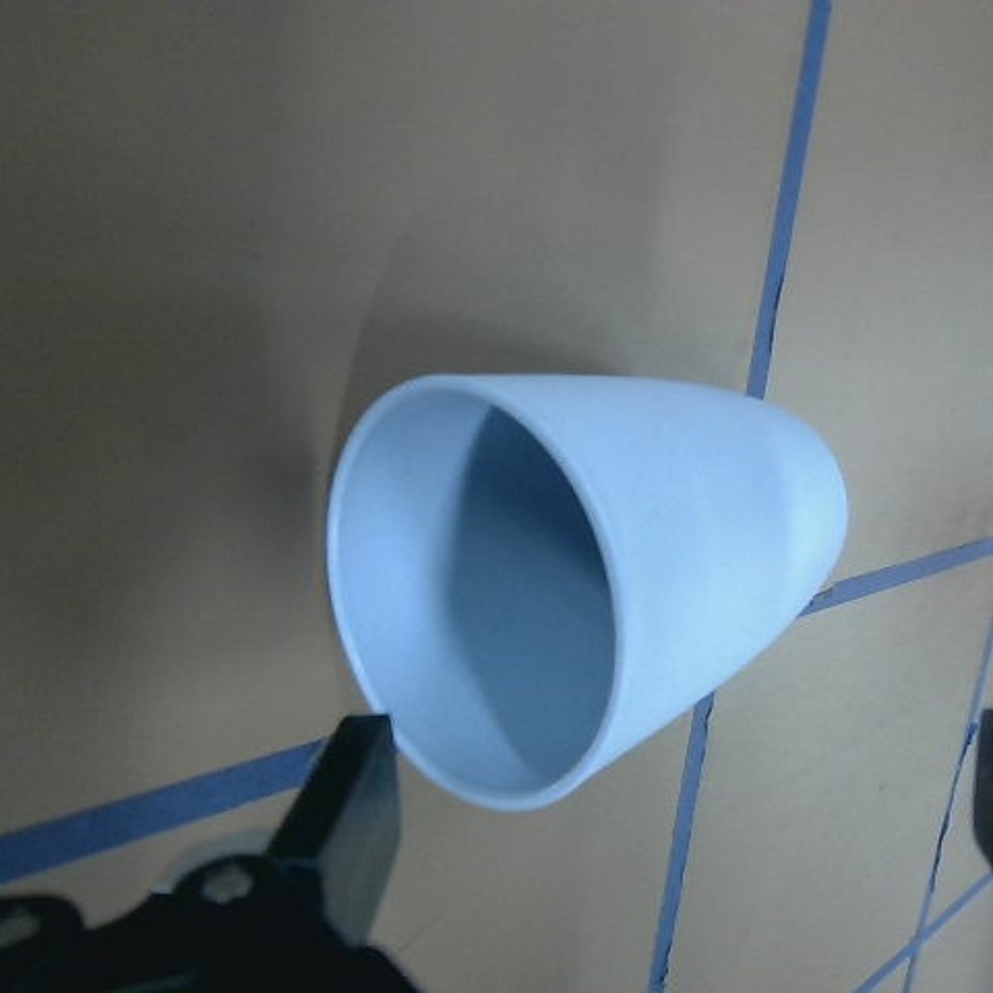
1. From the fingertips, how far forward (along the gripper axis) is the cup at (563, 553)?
The fingertips would draw even with the cup at (563, 553) after a forward move of 3.3 in.
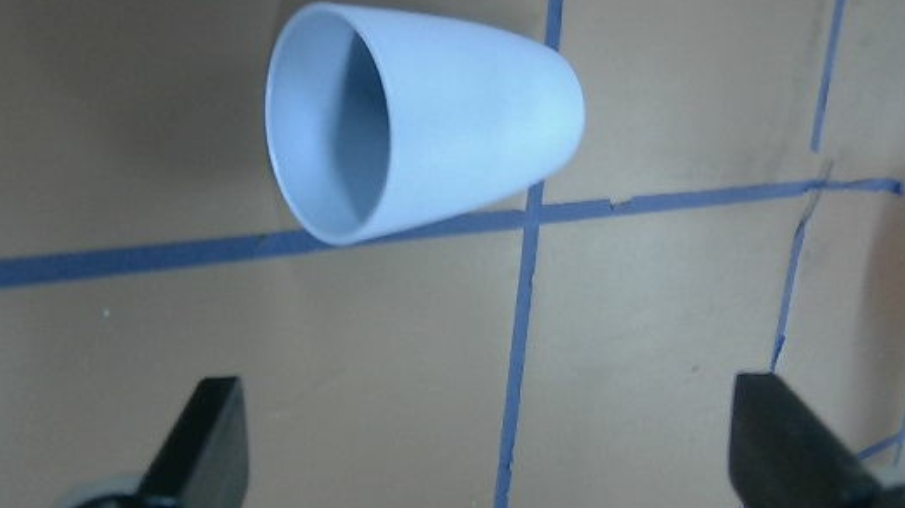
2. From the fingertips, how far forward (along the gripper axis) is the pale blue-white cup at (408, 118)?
The fingertips would draw even with the pale blue-white cup at (408, 118) after a forward move of 4.4 in.
